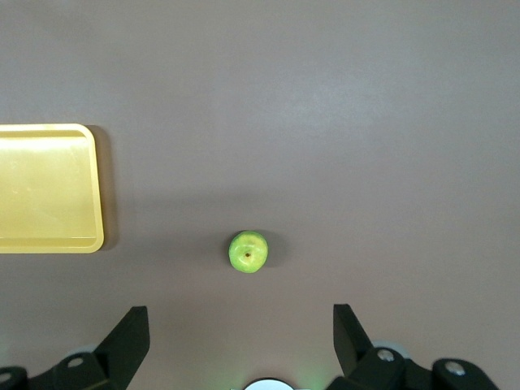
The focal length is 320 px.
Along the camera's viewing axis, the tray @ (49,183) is 65.5 centimeters out.
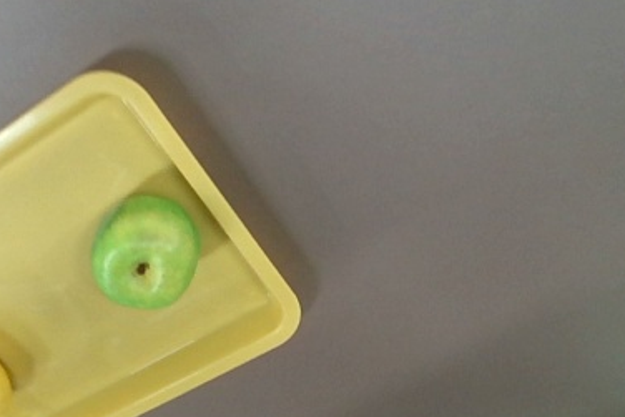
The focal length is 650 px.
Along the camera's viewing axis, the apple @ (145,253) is 44.0 centimeters out.
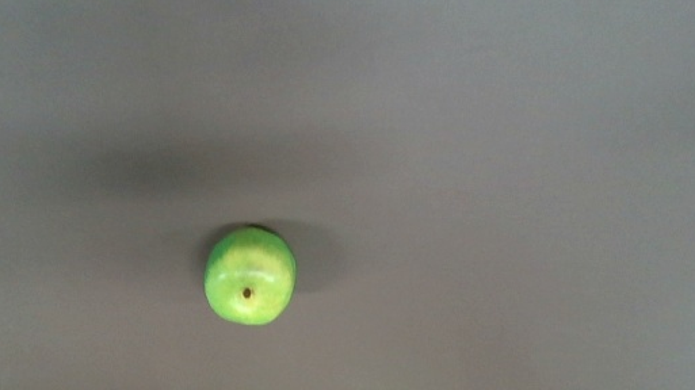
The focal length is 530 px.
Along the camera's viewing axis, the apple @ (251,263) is 42.2 centimeters out.
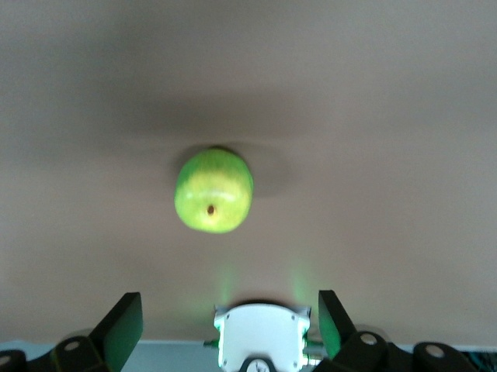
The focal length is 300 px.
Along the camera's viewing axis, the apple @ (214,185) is 26.8 centimeters out.
